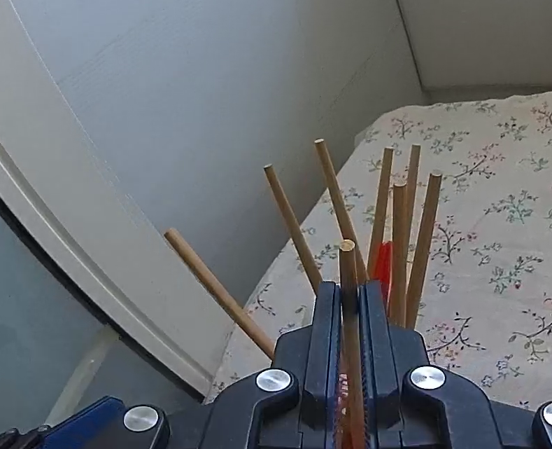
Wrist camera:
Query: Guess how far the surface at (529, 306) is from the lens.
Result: 312mm
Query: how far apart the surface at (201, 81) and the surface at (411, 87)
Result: 677mm
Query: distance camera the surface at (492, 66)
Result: 893mm
